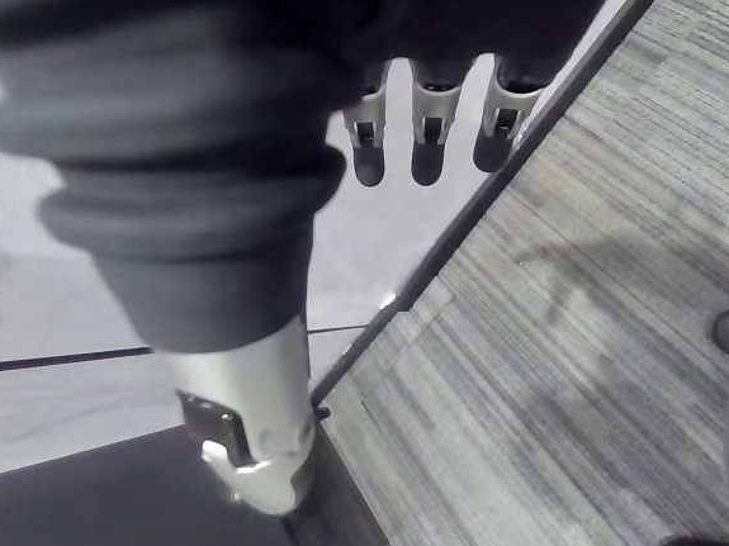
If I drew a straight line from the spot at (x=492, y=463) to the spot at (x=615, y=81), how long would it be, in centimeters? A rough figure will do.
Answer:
63 cm
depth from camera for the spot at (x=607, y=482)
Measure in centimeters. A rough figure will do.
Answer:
54 cm
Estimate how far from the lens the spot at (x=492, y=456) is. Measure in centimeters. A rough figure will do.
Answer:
64 cm
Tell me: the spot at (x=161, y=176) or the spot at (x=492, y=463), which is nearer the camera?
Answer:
the spot at (x=161, y=176)
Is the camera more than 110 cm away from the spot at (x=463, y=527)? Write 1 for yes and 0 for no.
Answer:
0
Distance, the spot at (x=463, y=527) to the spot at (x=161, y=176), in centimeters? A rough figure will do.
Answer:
80 cm
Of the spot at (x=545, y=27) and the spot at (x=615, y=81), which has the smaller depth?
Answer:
the spot at (x=545, y=27)
